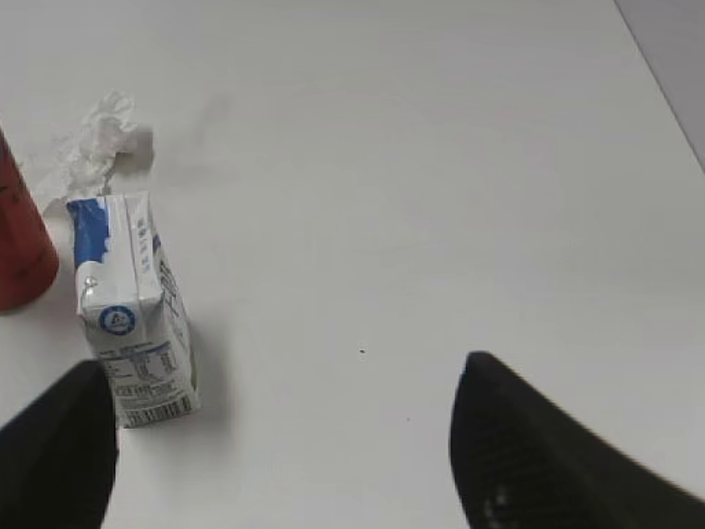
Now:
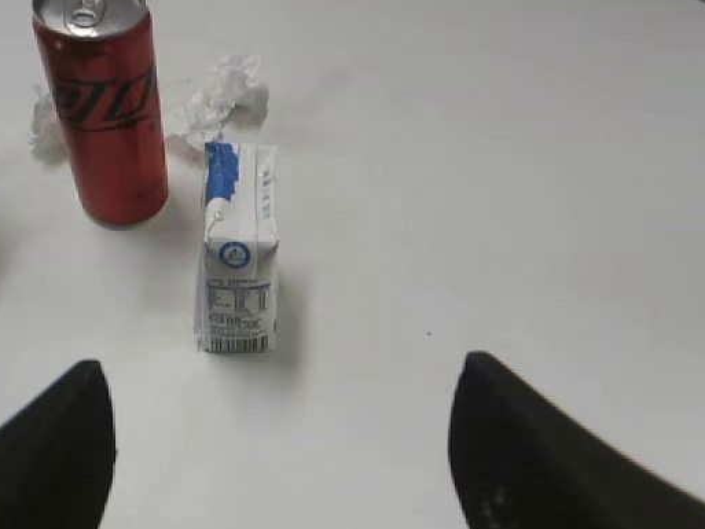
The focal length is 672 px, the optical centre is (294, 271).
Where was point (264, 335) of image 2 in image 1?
[184, 396]
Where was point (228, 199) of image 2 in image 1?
[100, 261]
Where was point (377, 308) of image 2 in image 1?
[304, 336]
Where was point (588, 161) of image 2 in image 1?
[492, 136]
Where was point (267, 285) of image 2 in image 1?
[166, 344]
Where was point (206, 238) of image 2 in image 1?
[80, 309]
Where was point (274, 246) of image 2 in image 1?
[158, 302]
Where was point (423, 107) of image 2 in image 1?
[316, 116]
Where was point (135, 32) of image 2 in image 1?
out of view
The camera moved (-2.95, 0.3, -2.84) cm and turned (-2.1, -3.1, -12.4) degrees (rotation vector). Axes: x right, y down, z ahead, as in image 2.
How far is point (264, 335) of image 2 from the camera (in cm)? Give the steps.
Same point in image 1: (184, 396)
Lens distortion: small
With the camera's turn undone = (184, 396) rotated by (2.1, 3.1, 12.4) degrees = (200, 348)
Disparity in x = 200 − 264 = -64 px
Pixels from centre = 200 − 294 = -94 px
Depth = (focal length × move right − pixels from centre × move ahead) / disparity = (672 × (-2.95) − (-94) × (-2.84)) / (-64) = (-1982.4 − 266.96) / (-64) = -2249.36 / (-64) = 35.1 cm
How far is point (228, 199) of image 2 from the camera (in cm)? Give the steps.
Same point in image 1: (100, 261)
Lens distortion: small
With the camera's turn undone = (100, 261) rotated by (2.1, 3.1, 12.4) degrees = (147, 200)
Disparity in x = 147 − 228 = -81 px
Pixels from centre = 147 − 294 = -147 px
Depth = (focal length × move right − pixels from centre × move ahead) / disparity = (672 × (-2.95) − (-147) × (-2.84)) / (-81) = (-1982.4 − 417.48) / (-81) = -2399.88 / (-81) = 29.6 cm
